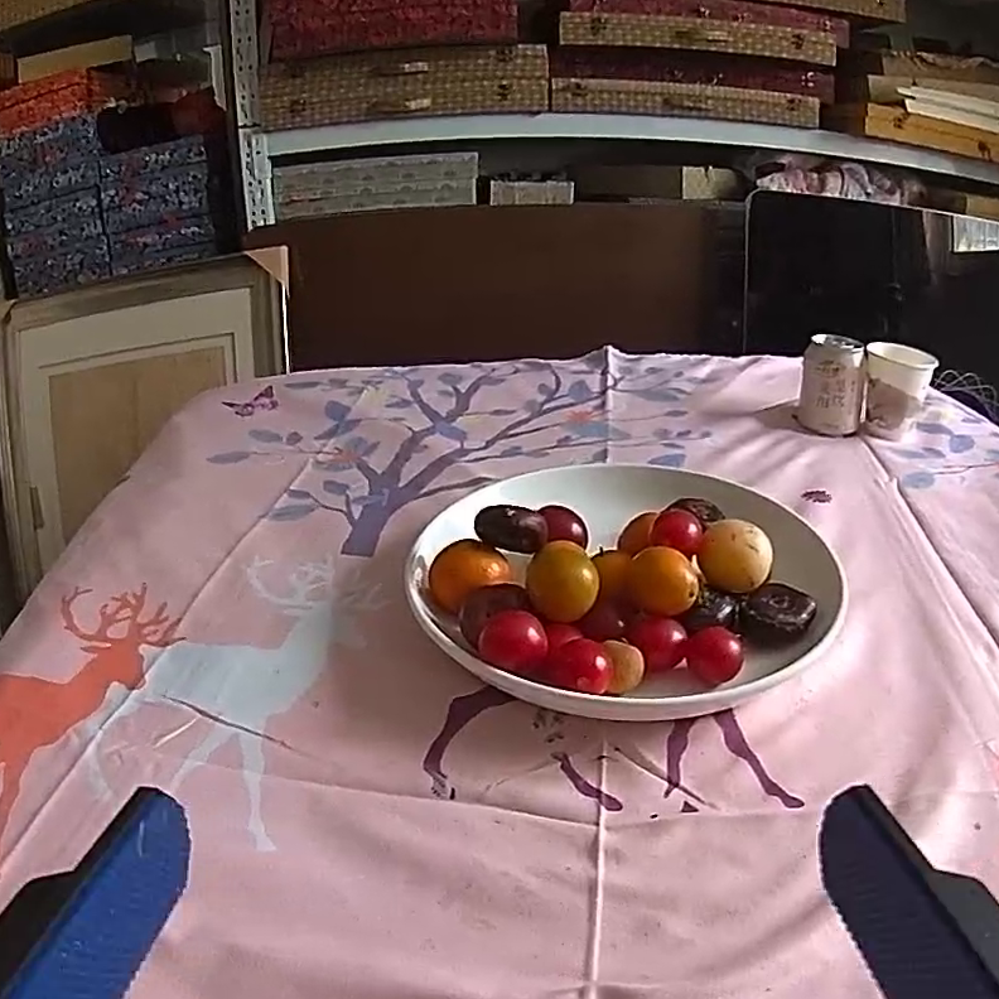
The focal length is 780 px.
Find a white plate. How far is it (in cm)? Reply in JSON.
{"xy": [608, 493], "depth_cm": 55.2}
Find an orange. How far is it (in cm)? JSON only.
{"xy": [467, 566], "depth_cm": 43.2}
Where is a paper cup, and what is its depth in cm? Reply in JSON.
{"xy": [894, 373], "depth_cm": 66.6}
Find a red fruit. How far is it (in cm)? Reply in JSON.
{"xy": [656, 635], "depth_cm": 39.7}
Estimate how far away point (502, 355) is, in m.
1.439
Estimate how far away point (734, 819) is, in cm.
32.7
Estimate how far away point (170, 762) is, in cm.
35.4
